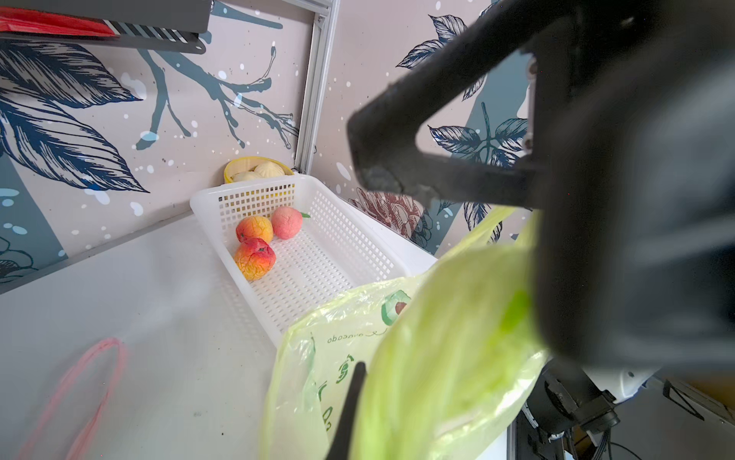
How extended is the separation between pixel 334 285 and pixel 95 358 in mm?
345

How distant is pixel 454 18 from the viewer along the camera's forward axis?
0.543m

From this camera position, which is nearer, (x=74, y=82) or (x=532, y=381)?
(x=532, y=381)

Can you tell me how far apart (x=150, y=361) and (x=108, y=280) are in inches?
6.21

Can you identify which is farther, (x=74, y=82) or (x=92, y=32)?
(x=74, y=82)

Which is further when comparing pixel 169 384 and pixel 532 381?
pixel 169 384

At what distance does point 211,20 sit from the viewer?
47.8cm

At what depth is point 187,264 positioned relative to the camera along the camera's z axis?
0.465 metres

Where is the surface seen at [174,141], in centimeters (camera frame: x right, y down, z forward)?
(-38.5, -15.7, 51.9)

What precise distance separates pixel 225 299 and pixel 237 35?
0.494 m

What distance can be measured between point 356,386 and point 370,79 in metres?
0.717

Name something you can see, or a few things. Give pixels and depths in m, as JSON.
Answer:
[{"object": "white basket", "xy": [318, 247], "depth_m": 0.588}, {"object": "yellow bowl", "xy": [255, 169], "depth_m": 0.652}]

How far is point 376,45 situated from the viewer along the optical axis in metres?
0.633

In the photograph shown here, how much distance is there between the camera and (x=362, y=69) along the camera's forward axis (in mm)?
673

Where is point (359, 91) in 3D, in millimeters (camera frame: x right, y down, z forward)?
(-18, -339, 699)

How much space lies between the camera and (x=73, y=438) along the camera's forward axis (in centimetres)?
27.3

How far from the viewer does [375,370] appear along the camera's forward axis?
8.9 centimetres

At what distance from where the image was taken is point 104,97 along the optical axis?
0.400 meters
